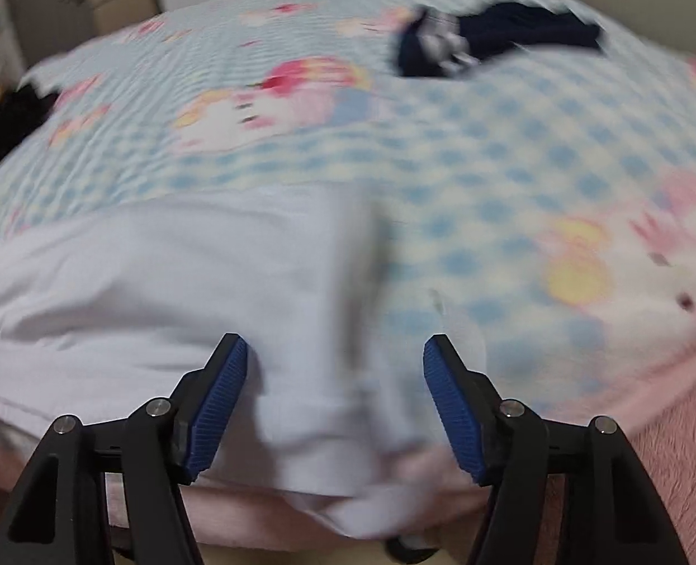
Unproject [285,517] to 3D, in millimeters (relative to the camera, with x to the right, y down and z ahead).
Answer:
(-25, 101, 119)

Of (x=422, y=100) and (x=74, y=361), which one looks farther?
(x=422, y=100)

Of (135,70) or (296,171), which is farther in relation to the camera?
(135,70)

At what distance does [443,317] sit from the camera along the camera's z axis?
135 mm

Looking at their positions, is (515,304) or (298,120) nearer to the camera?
(515,304)

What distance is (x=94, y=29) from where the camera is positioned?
1.496 m

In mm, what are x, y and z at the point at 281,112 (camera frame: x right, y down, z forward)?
(-57, -147, 268)

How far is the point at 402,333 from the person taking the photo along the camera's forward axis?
13.5 cm

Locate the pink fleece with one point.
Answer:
[693,452]

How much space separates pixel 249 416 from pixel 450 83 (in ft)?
0.890

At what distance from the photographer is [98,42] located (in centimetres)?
82.2

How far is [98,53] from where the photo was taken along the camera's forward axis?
0.694m

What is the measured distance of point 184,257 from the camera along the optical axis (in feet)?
0.435

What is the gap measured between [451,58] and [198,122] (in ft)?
0.800

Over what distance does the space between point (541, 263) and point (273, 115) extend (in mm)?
240

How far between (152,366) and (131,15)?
2.373 meters

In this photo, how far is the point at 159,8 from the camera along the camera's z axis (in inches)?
51.92

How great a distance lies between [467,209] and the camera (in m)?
0.168
